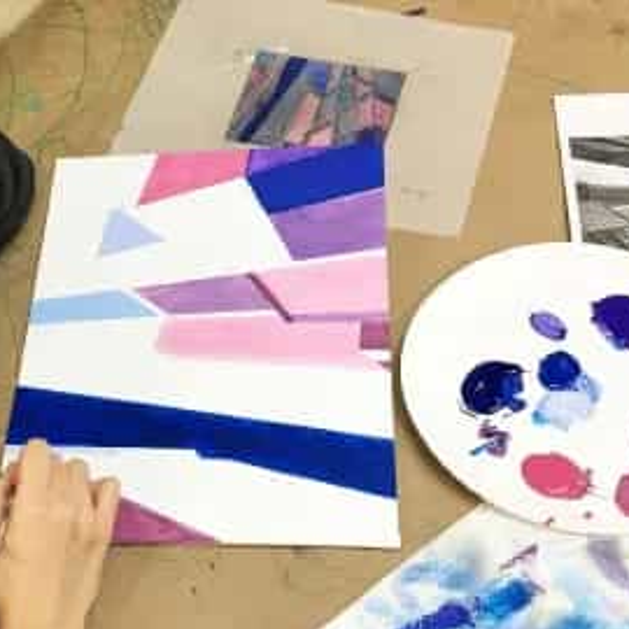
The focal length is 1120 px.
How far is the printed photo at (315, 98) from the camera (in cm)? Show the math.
Edge pixels: (240, 95), (393, 118)
Actual span: about 13.5 cm
Apparent span = sqrt((393 - 240)^2 + (118 - 95)^2) = 155 px
Distance from the camera = focal length * actual span / apparent span = 1120 * 13.5 / 155 = 97.5 cm
